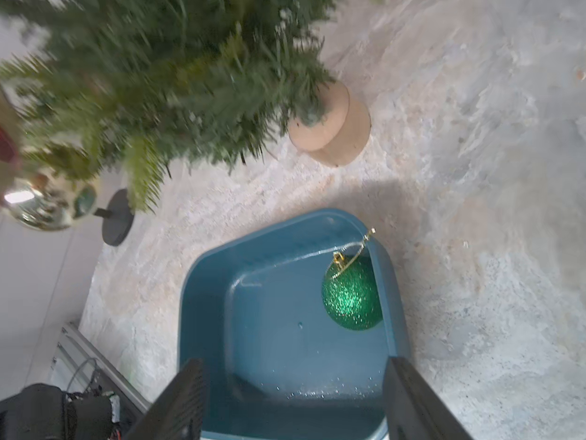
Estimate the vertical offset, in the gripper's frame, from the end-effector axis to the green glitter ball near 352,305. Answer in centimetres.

Down 10.6 cm.

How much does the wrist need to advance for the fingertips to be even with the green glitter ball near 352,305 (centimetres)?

13.0 cm.

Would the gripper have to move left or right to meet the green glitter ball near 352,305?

Right.

